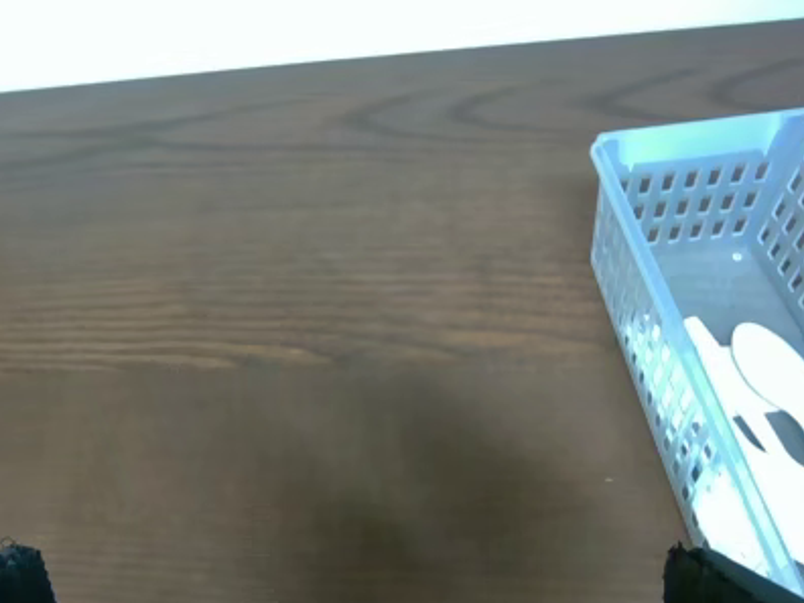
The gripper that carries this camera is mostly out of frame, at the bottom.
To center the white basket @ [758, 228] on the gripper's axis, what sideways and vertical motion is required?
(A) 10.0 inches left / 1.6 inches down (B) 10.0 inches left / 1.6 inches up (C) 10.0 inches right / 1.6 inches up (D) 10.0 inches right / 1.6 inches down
D

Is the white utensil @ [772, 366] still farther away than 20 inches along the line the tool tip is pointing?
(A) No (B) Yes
A

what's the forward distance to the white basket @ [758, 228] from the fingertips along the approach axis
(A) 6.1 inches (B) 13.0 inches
B

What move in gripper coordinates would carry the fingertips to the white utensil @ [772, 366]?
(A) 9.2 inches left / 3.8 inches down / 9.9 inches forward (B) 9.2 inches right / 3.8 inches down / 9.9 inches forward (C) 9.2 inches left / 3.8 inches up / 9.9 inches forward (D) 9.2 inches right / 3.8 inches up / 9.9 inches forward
B

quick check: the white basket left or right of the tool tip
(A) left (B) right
B

